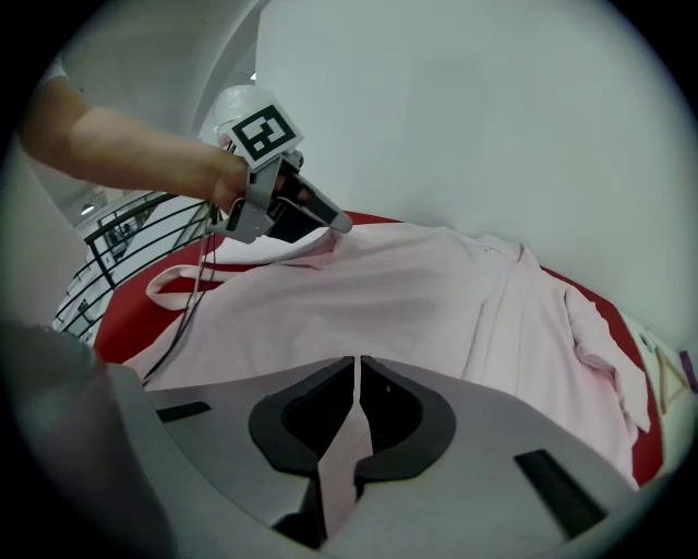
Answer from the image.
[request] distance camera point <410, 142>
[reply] about 13.7 inches
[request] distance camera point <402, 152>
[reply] about 14.6 inches
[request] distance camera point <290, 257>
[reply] about 10.0 inches
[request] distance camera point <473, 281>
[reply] about 8.2 inches
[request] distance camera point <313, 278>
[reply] about 8.6 inches
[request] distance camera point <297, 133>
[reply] about 5.2 inches
